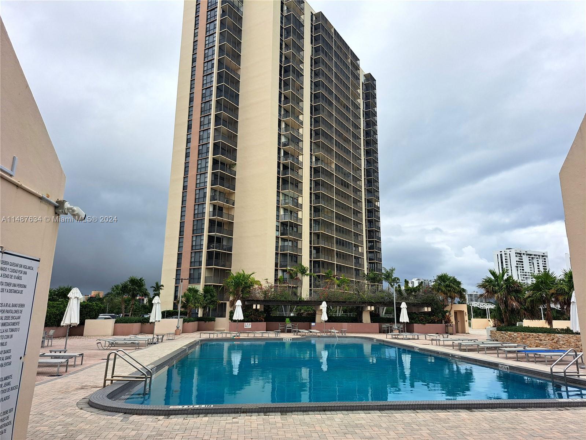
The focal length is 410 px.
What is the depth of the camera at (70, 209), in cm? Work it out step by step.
Edge pixels: (55, 207), (86, 216)
Real size ≈ 24.6 cm
Size in the image = √((86 − 55)² + (216 − 207)²) = 32 px
Depth = focal length × real size ÷ size in the image = 410 × 24.6 ÷ 32 = 315.2 cm
